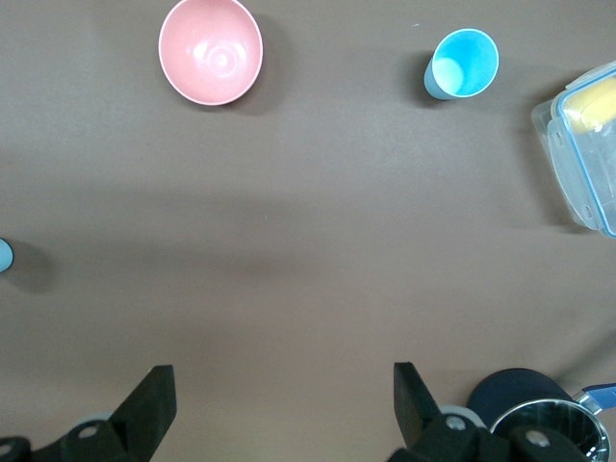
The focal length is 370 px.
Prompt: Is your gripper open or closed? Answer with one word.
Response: Open

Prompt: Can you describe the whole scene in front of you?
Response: You are looking down at a plain greyish-brown surface with a pink bowl and a light blue cup near the top. A clear container with a blue rim and something yellow inside is at the right edge, and a dark pot with a shiny interior and a blue handle is at the lower right. Part of a light blue object shows at the left edge, and your black gripper fingers reach in from the bottom.

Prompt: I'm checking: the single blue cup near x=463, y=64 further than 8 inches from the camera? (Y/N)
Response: Y

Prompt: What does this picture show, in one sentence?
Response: It shows your black gripper above a greyish-brown surface with kitchen items around the edges, including a pink bowl, a light blue cup, a clear container and a dark pot.

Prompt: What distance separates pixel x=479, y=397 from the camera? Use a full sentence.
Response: The depth at pixel x=479, y=397 is 22.3 inches.

